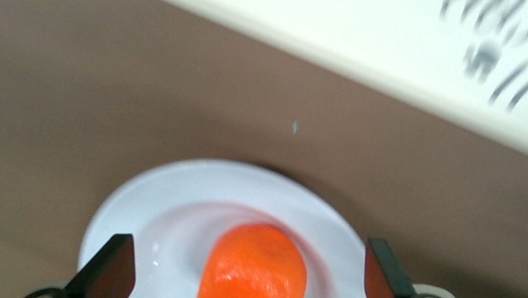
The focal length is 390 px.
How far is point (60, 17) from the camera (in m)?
0.28
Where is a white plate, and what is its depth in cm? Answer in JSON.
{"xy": [151, 209], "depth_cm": 27.7}
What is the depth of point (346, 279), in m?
0.27
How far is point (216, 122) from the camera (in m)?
0.28
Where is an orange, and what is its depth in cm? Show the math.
Location: (252, 283)
Endpoints: (204, 270), (304, 297)
Size in pixels = sqrt((304 - 204)**2 + (297 - 270)**2) = 104 px
Physical size ~ 6.8 cm
Depth = focal length * physical size / size in pixels = 390 * 6.8 / 104 = 25.5 cm
